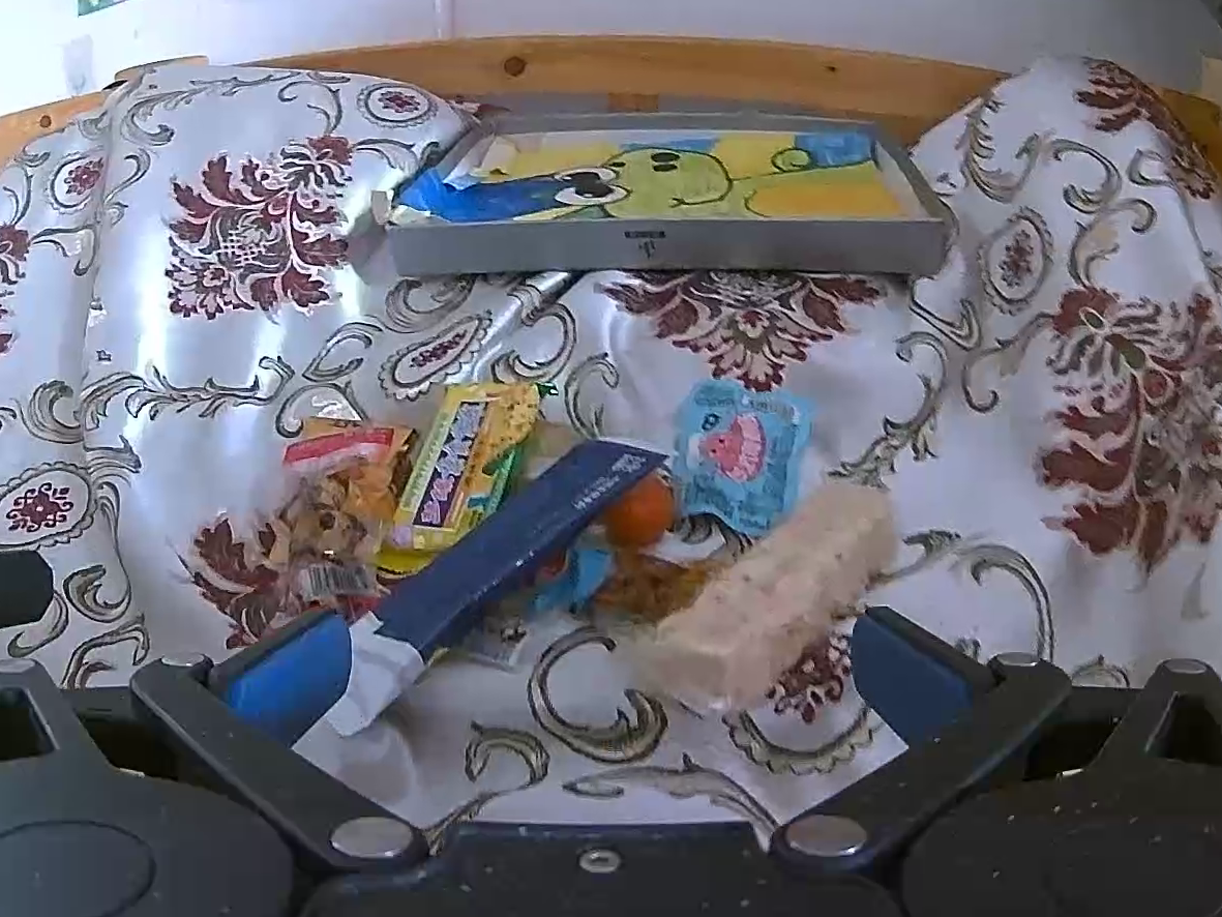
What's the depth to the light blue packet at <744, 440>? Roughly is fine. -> around 37 cm
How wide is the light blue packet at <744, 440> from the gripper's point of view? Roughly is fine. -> around 6 cm
